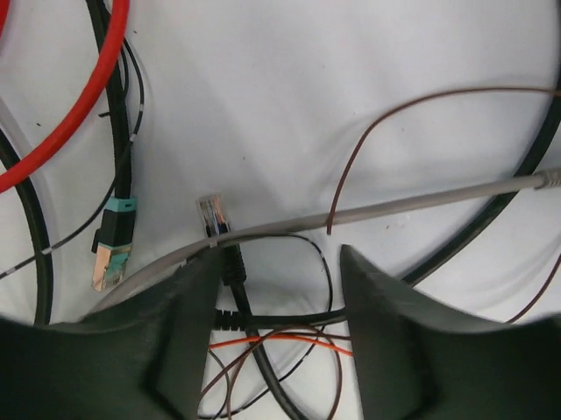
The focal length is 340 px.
Depth reading at the spot at 110,238 in m?
0.149 meters
What's the depth of the spot at 138,68 in this frame in m?
0.142 meters
Estimate the distance from the camera to the spot at 324,329. Report lengths in m.
0.178 meters
Camera distance of the spot at 237,178 in m?
0.156 meters
If you measured straight from the spot at 110,238 to the spot at 237,178 with a ruler, what would you get in m?
0.061 meters
How far does the spot at 252,19 lie from the point of view of this shot in m?
0.142 meters
How far away from the viewer does the spot at 374,67 sit in m?
0.151 meters
How far away does the spot at 22,279 sit from the point where this was shot in m?
0.157 meters
